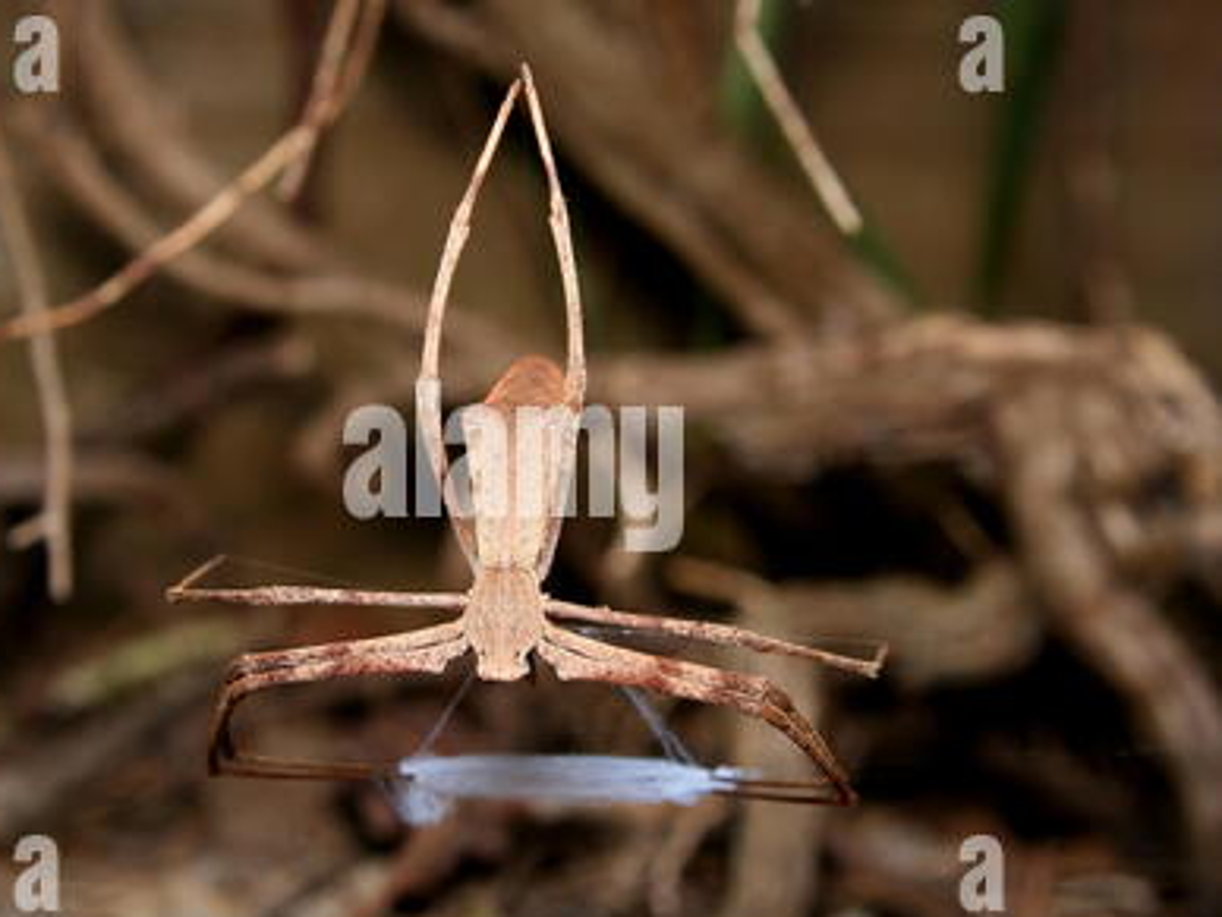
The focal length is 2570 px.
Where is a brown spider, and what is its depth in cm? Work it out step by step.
Pixel: (514, 559)
Edges: (445, 244), (735, 792)
Size in the image = √((735 - 445)² + (792 - 244)²) = 620 px
True size ≈ 4.8 cm
Depth = focal length · true size / size in the image = 2570 · 4.8 / 620 = 19.9 cm
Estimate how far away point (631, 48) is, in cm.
27.8
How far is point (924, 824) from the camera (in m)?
0.28
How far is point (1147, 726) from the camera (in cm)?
28.7
